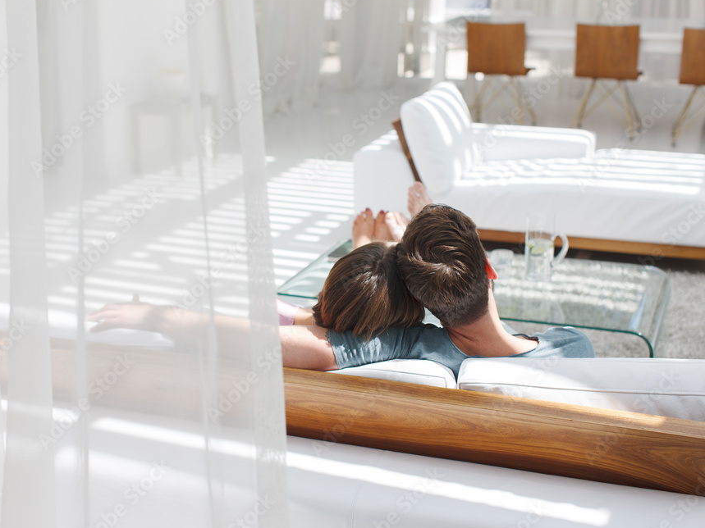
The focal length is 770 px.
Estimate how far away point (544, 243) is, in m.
2.795
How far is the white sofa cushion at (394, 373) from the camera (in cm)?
148.2
